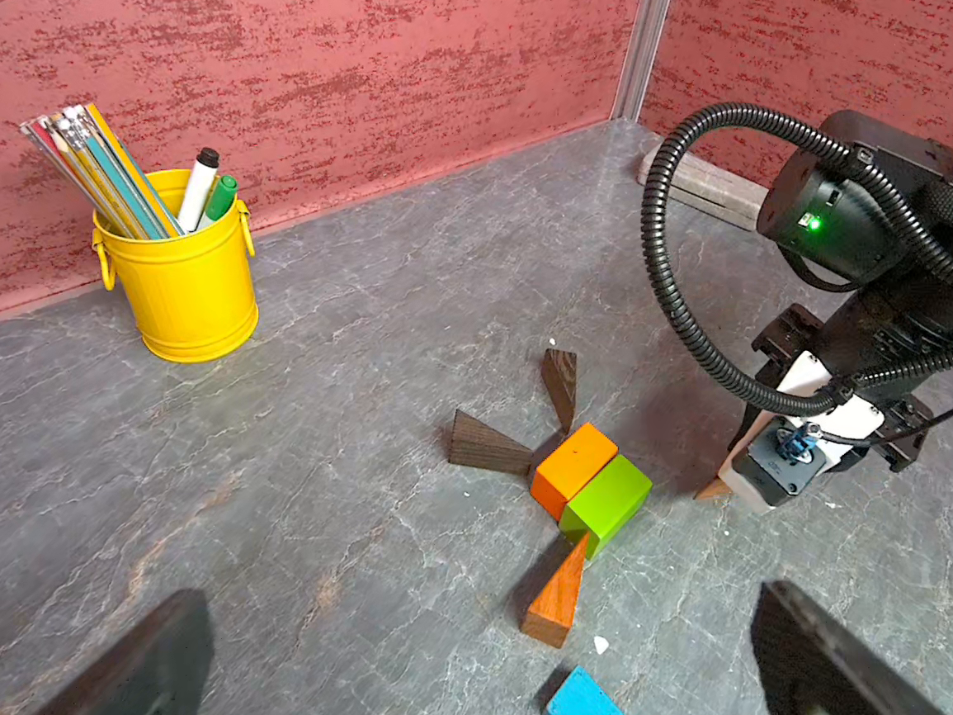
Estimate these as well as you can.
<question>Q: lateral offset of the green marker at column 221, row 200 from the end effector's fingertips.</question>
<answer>Something like 19.8 centimetres left.</answer>
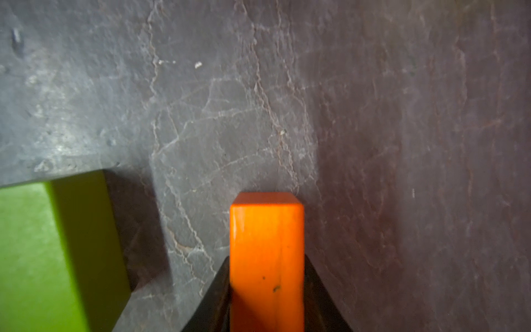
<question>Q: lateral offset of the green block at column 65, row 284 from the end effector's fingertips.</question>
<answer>Something like 6.5 centimetres left.</answer>
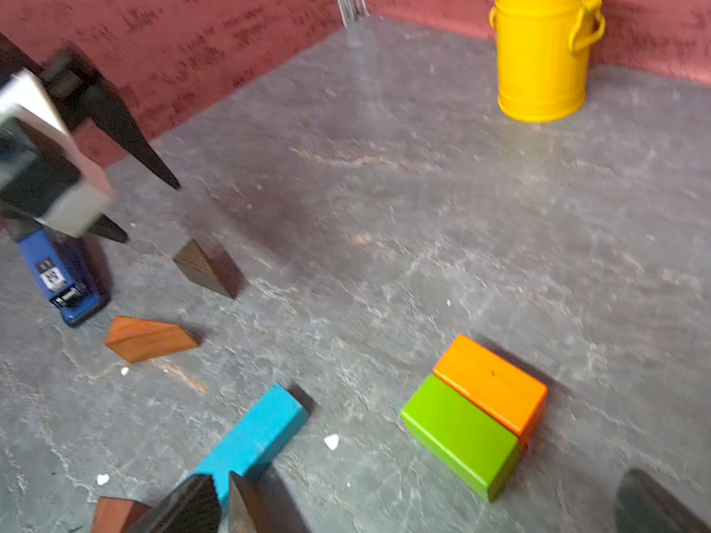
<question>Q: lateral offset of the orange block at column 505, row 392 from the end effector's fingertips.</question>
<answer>Something like 5.2 centimetres right.</answer>
